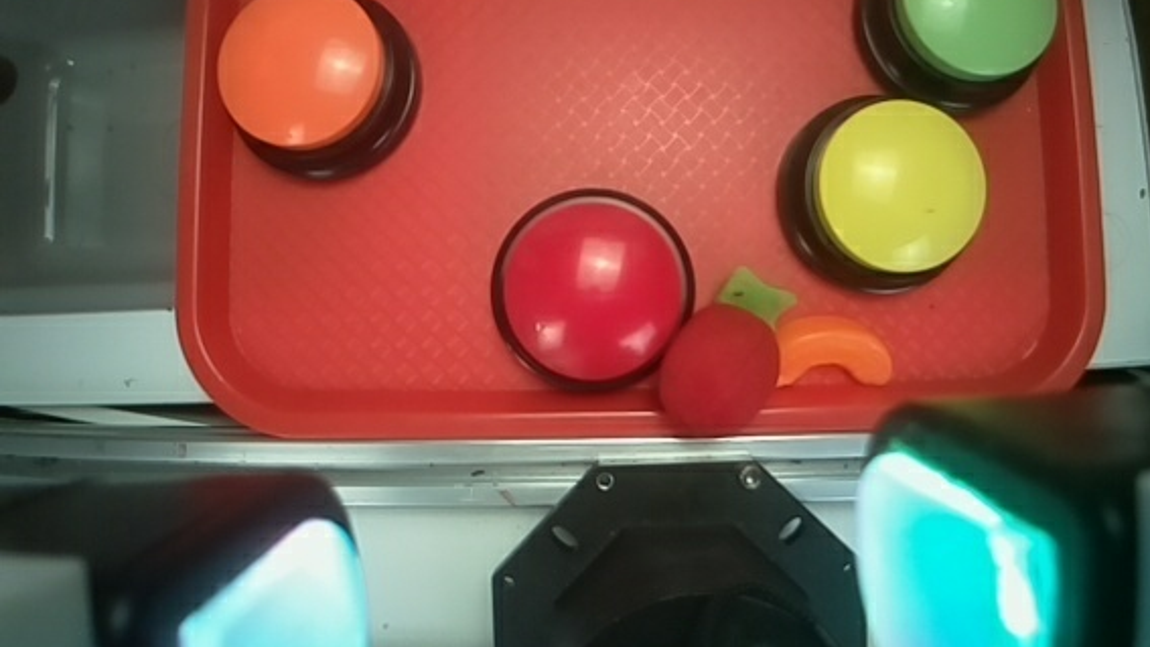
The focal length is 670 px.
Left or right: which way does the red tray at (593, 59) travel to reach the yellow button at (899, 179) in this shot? right
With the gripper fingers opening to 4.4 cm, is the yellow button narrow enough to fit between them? No
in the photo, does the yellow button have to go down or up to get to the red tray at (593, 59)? up
